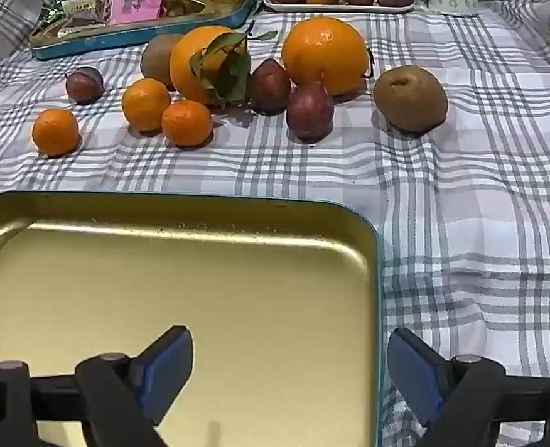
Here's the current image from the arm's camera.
Operator: which of the spot at (77, 201) and the spot at (350, 208) does the camera see from farther away
Robot: the spot at (77, 201)
Operator: whether the spot at (532, 289) is farther from the viewer than the spot at (476, 41)
(Y/N)
Robot: N
Operator: I want the one farther from the camera, the spot at (391, 198) or the spot at (378, 282).
Robot: the spot at (391, 198)
Operator: How far is it from the spot at (532, 289) over to the spot at (378, 282)?
Robot: 10.8 centimetres
Operator: What's the z-distance of the spot at (431, 184) from the camera?
Robot: 30.2 centimetres
